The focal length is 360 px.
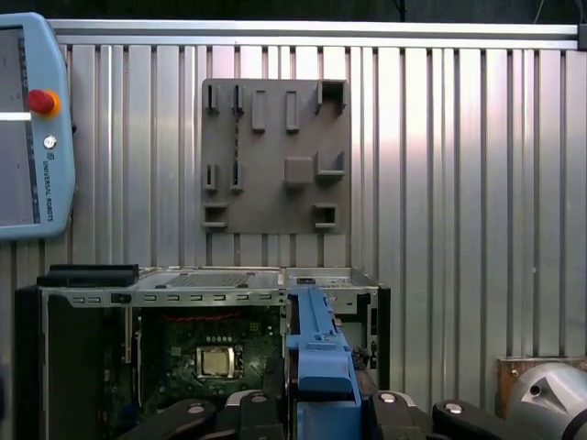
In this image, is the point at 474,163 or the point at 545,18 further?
the point at 545,18

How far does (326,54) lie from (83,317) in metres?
0.478

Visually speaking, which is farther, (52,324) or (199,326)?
(199,326)

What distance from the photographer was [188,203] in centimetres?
51.3

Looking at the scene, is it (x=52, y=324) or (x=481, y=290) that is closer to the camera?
(x=52, y=324)

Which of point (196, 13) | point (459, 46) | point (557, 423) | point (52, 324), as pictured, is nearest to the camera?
point (52, 324)

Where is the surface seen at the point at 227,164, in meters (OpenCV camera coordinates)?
(-0.093, -0.083, 0.506)

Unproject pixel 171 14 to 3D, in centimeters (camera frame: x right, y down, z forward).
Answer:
(-44.4, -76.7, 131.1)

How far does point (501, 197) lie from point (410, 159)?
14.5cm

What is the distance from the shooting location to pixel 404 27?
20.43 inches

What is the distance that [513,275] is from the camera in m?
0.526

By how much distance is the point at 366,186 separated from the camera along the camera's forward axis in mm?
521

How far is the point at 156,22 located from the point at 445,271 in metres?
0.547

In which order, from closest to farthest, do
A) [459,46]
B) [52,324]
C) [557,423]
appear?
1. [52,324]
2. [557,423]
3. [459,46]

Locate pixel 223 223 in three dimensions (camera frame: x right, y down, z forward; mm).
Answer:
(-92, -1, 474)

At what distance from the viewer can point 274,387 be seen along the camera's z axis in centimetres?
12.7

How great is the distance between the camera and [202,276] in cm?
41.8

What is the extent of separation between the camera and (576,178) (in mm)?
528

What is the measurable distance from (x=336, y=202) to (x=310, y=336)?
1.221 ft

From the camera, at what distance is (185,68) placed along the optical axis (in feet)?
1.681

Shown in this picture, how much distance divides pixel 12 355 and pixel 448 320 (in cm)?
62.7

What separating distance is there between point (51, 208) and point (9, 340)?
208mm

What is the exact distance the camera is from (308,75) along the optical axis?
517 mm
